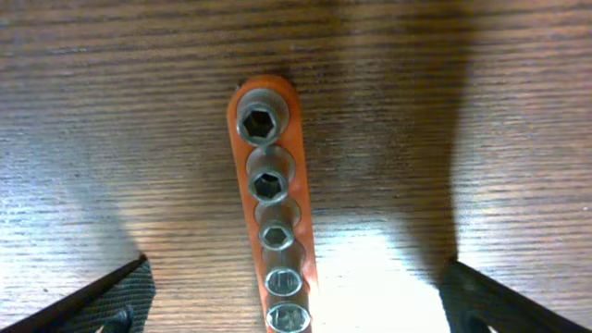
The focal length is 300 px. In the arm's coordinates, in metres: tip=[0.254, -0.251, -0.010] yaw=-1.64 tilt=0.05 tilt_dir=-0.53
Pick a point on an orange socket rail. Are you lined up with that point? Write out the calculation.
Orange socket rail: pixel (272, 82)
Where the gripper would land: (292, 275)
Error right in the image ≈ -0.005 m
Error up in the image ≈ 0.060 m
Image right, in the arm's axes = (cos(yaw), sin(yaw)) = (cos(-1.64), sin(-1.64)) = (-0.069, -0.998)
Image up, in the arm's axes = (-sin(yaw), cos(yaw)) = (0.998, -0.069)
Move = error right × image right + error up × image up = -0.005 × (-0.069, -0.998) + 0.060 × (0.998, -0.069) = (0.060, 0.001) m
Target = tip + move = (0.254, -0.251) + (0.060, 0.001) = (0.314, -0.250) m
Length of the move = √(0.060² + 0.001²) = 0.060 m
Lined up (within 0.02 m)? 0.060 ≥ 0.02, so no
